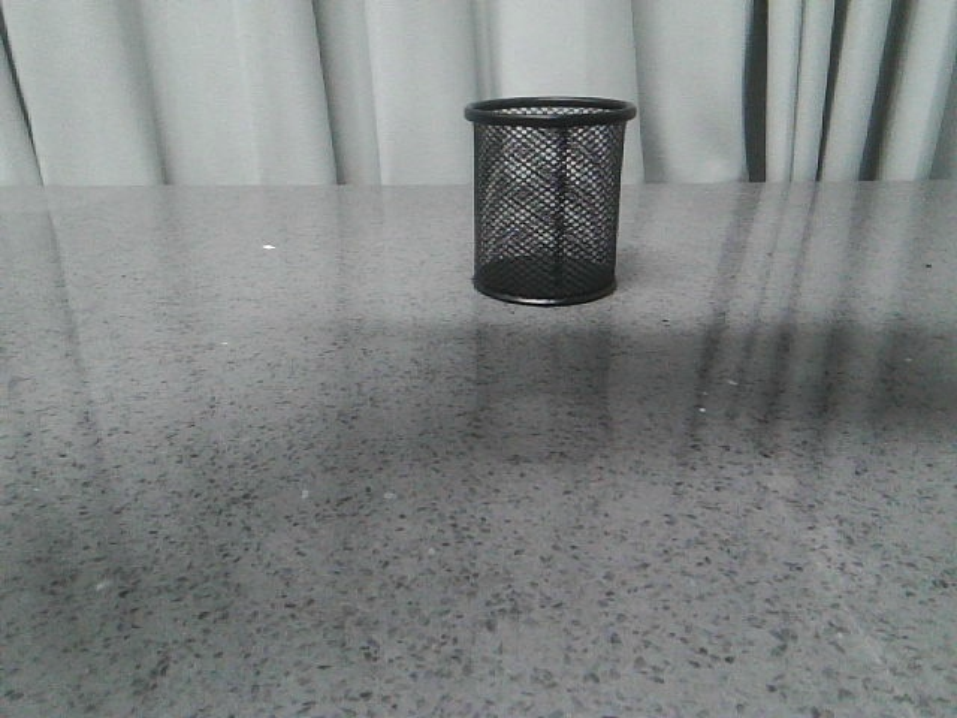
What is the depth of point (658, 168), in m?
0.717
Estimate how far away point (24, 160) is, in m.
0.658
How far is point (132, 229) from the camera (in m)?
0.688
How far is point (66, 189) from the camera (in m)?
0.668
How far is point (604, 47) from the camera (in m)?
0.620
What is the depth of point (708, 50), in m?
0.661
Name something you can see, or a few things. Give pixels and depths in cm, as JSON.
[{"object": "pale grey curtain", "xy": [93, 91], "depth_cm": 63.7}, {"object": "black mesh pen bucket", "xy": [555, 246], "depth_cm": 37.1}]
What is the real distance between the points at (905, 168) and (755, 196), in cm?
15.6
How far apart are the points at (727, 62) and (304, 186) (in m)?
0.398
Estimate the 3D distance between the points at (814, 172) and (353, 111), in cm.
43.7
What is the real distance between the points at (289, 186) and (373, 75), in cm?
12.5
